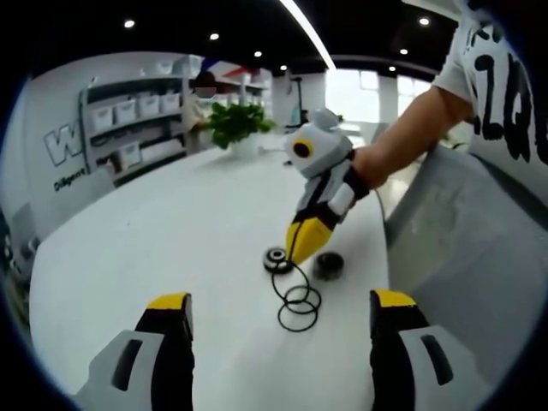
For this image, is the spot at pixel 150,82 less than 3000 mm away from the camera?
Yes.
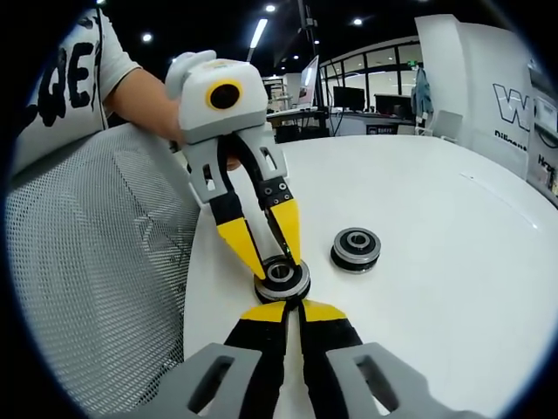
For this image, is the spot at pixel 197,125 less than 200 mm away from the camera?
Yes.
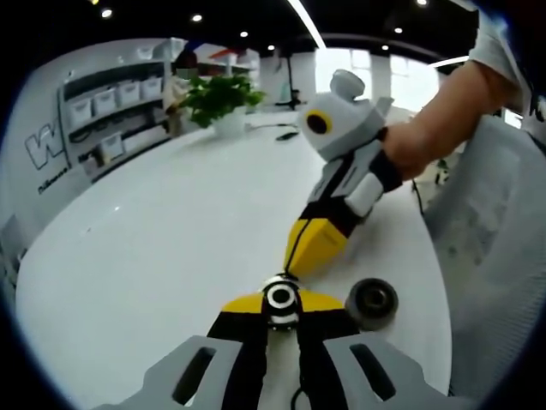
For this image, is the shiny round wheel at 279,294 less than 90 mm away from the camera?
No.
